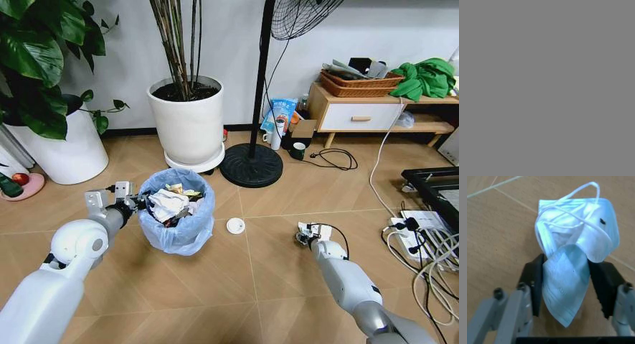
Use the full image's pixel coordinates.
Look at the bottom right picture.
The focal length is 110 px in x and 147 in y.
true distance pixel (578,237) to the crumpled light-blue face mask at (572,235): 0.012 m
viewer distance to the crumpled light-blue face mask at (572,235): 0.133 m
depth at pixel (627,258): 0.146 m
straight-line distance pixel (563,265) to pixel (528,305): 0.046 m
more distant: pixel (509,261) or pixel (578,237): pixel (509,261)
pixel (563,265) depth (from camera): 0.114 m
